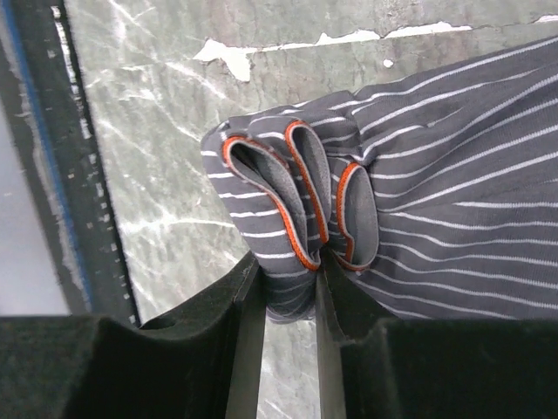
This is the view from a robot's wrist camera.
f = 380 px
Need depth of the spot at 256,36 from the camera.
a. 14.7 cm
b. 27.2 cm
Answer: a. 14.7 cm
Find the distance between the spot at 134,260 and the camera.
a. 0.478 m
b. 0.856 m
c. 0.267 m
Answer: c. 0.267 m
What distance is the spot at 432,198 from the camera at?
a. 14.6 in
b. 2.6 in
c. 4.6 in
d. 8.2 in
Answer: c. 4.6 in
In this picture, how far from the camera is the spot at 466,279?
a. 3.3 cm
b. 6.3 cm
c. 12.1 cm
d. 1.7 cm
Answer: c. 12.1 cm
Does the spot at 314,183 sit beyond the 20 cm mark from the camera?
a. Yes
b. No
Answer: b. No
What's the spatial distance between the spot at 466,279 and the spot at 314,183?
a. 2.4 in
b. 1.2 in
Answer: a. 2.4 in
